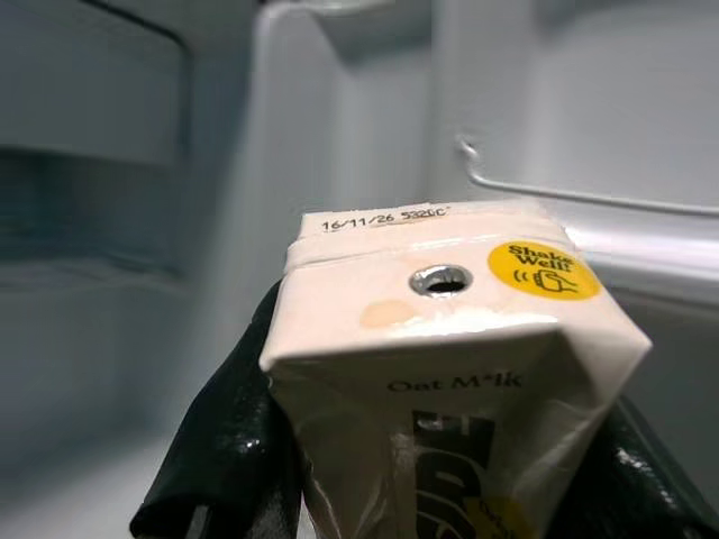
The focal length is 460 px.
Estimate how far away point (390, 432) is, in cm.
6.1
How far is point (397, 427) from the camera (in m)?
0.060
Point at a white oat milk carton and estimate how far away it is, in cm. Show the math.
Pixel: (447, 358)
Edge pixels: (264, 370), (633, 370)
Span in pixels = 633 - 264 = 369 px
Physical span ≈ 4.5 cm
Depth = focal length · physical span / span in pixels = 460 · 4.5 / 369 = 5.6 cm
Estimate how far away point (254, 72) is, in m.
0.363
